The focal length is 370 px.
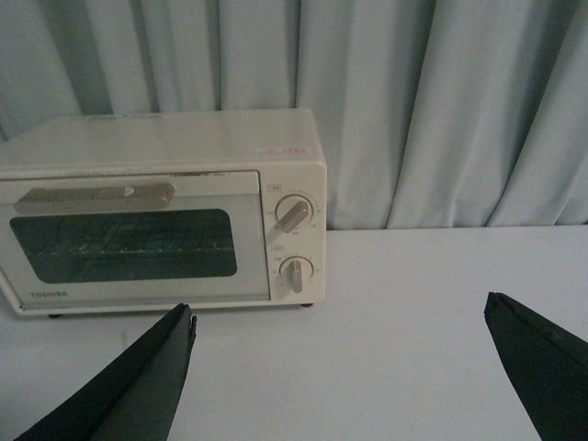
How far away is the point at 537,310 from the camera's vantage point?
0.436 metres

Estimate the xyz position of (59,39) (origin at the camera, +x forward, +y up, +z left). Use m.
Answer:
(0.444, 0.228, 0.288)

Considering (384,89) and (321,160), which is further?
(384,89)

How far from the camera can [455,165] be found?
521 millimetres

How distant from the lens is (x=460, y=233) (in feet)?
1.915

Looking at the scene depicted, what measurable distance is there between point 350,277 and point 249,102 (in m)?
0.266

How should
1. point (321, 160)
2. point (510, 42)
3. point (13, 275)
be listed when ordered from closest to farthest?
point (321, 160) → point (13, 275) → point (510, 42)

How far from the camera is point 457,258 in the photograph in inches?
20.88

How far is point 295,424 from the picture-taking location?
314mm

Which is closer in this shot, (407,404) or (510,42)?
(407,404)

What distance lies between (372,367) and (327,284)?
0.435 ft

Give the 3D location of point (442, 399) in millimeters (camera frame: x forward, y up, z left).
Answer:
(334, -161, -136)

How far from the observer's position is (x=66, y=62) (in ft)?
1.501

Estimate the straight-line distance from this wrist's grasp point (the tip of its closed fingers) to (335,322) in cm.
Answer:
32.8

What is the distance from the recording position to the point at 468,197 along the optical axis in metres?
0.563

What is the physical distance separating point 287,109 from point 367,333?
0.968ft

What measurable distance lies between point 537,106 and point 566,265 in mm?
226

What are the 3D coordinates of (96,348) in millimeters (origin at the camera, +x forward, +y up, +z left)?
(385, -131, 209)

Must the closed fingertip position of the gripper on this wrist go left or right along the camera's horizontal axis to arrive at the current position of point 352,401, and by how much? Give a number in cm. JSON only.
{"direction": "right", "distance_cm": 4.5}

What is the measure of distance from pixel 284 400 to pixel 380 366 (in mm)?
103

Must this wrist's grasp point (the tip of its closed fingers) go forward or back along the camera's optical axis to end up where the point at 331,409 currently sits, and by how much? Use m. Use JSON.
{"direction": "forward", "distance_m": 0.225}

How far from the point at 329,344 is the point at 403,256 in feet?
0.673

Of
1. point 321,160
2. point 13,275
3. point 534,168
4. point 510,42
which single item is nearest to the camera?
point 321,160

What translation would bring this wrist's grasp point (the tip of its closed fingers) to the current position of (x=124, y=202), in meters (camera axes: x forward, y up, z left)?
(0.206, 0.041, 0.151)

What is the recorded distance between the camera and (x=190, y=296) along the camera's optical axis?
15.59 inches

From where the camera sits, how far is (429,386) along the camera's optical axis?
345 millimetres
